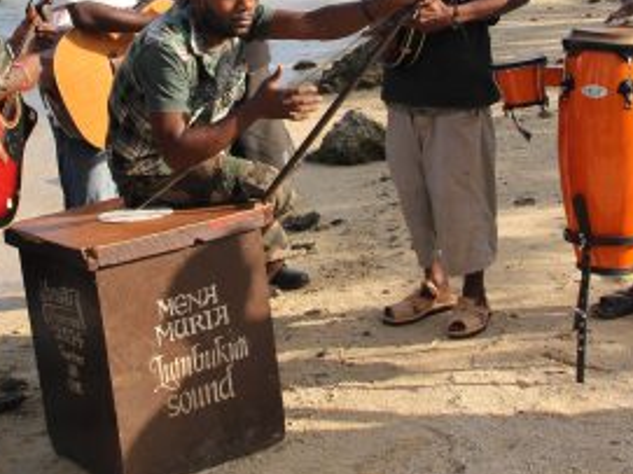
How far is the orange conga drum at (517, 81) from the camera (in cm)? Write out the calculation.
Opposite edges: (495, 83), (548, 83)
Real size: about 20.5 cm
Size in pixels = 548 - 495 = 53 px
Focal length: about 1410 px
Distance from the camera = focal length * real size / size in pixels = 1410 * 20.5 / 53 = 545.4 cm
